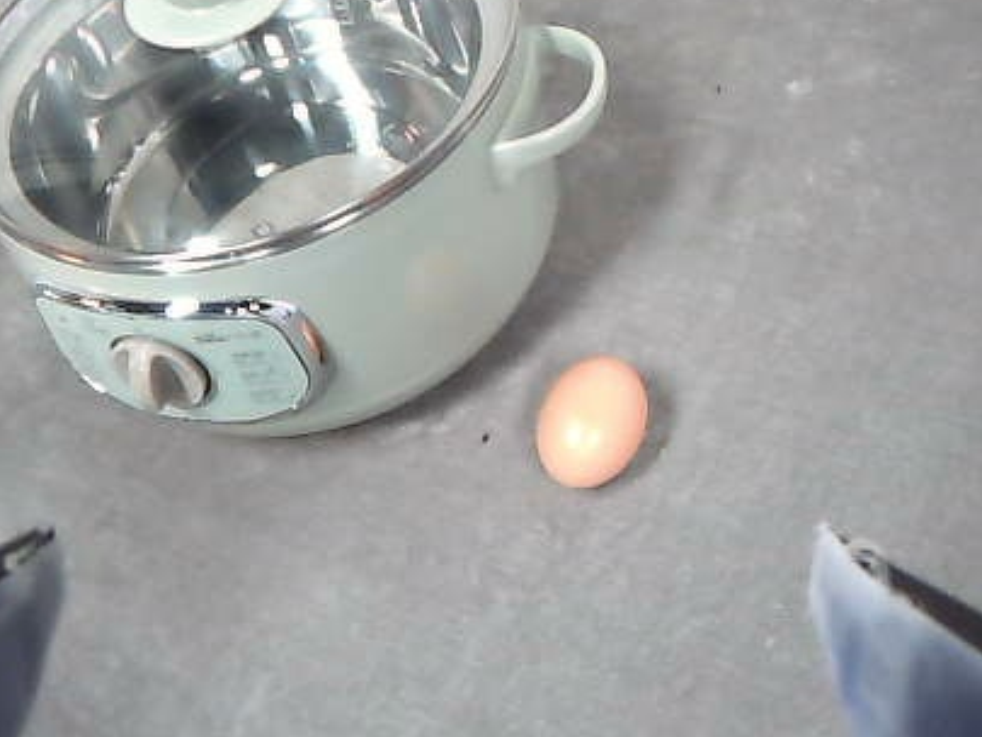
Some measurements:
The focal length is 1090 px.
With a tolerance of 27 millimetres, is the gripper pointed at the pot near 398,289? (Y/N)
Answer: N
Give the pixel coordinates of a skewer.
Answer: no skewer in this image
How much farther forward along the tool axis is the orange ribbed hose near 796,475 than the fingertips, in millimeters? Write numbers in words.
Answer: not found
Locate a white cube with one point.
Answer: white cube not found
